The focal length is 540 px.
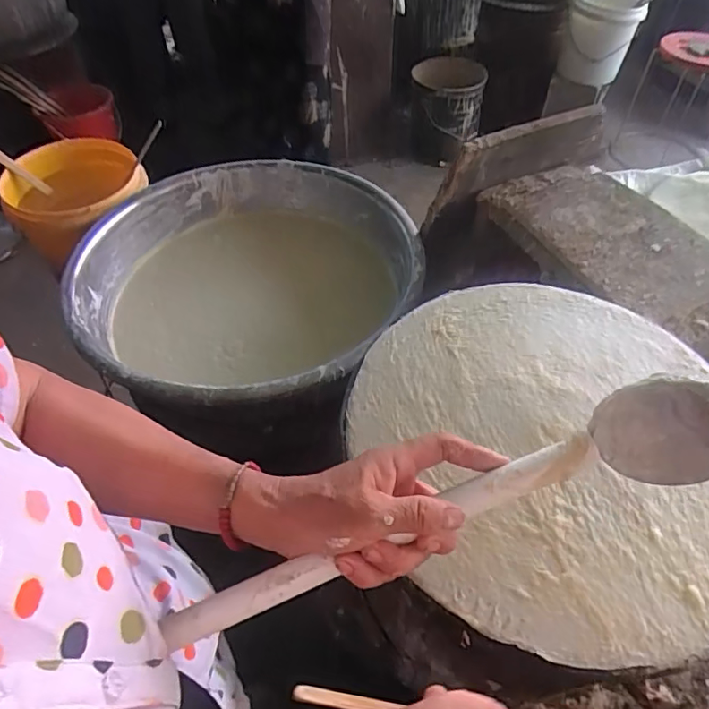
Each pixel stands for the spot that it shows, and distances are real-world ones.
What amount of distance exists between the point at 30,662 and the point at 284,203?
0.974m

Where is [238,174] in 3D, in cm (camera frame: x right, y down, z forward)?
(-23.0, -35.8, 107.0)

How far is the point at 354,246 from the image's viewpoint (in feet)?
3.410

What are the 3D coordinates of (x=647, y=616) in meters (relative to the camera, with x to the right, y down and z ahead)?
(0.222, 0.198, 0.408)

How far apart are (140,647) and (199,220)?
0.932m

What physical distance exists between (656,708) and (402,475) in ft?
1.142

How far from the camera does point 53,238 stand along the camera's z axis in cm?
101.2

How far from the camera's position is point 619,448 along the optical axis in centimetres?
36.3

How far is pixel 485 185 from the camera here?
0.858 m

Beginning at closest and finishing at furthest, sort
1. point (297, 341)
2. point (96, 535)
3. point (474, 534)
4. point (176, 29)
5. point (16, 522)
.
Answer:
point (16, 522) < point (96, 535) < point (474, 534) < point (297, 341) < point (176, 29)

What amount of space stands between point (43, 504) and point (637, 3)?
7.796ft

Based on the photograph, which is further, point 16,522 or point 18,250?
point 18,250

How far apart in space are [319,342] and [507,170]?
0.424 m

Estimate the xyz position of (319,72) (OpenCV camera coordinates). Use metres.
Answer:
(-0.114, -0.911, 1.744)

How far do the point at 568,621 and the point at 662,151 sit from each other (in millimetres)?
2492

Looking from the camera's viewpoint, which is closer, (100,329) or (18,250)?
(100,329)

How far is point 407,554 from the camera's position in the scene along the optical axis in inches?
12.78

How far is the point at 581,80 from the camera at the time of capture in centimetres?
204.3

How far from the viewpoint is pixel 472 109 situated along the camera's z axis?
240.6cm

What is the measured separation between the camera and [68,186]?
1.140m

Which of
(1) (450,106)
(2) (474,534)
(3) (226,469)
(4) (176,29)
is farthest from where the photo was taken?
(4) (176,29)

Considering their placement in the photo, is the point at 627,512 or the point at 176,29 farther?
the point at 176,29

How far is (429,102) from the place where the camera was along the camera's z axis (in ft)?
7.047
